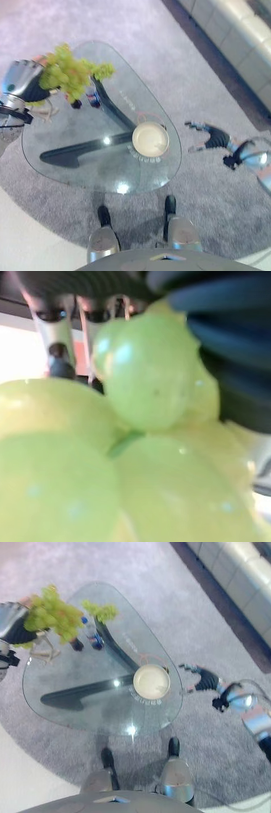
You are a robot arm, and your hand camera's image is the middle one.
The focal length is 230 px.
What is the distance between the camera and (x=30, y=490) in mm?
80

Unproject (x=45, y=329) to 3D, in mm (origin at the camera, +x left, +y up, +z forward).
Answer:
(48, 40, 117)

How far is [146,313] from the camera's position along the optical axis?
84 millimetres

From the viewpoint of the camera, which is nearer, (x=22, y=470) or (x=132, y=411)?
(x=132, y=411)

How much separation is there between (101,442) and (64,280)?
4.9cm

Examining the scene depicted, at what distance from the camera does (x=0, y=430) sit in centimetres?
7.2

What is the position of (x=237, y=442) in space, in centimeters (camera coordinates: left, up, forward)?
(-3.2, -1.2, 7.5)

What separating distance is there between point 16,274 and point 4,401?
0.053 metres

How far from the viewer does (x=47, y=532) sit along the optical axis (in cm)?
7.6

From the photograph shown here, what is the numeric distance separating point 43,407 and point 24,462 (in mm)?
32

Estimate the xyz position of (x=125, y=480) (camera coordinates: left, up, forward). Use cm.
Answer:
(0.3, -2.1, 6.3)

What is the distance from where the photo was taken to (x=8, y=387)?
7.1 centimetres

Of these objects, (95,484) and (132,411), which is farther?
(95,484)

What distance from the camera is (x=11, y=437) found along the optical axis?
8.6 cm

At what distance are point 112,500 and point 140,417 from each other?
38mm

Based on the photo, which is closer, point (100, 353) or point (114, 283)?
point (114, 283)

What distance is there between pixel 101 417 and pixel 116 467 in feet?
0.050

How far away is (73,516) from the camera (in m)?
0.079

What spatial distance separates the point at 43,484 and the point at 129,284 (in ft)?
0.239

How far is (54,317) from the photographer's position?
0.111 meters

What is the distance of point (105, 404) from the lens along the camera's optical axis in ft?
0.216
